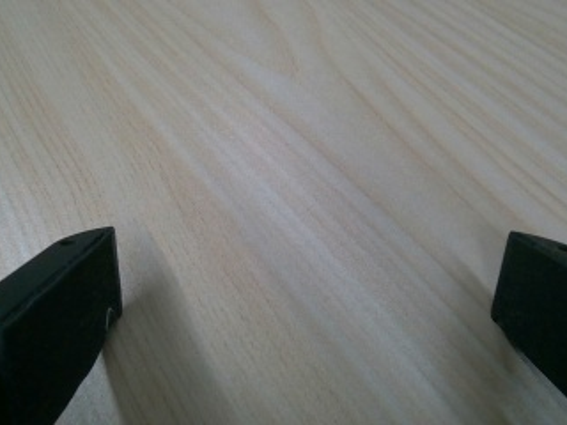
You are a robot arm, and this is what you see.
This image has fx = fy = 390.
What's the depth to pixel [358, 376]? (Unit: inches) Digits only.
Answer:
3.6
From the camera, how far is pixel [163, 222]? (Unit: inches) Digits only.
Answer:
4.2
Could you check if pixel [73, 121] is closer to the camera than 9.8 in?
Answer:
Yes.
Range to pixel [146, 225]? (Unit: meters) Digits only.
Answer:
0.107
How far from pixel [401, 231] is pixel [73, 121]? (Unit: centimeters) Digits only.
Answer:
10.9
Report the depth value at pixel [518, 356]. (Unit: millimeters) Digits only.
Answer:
95
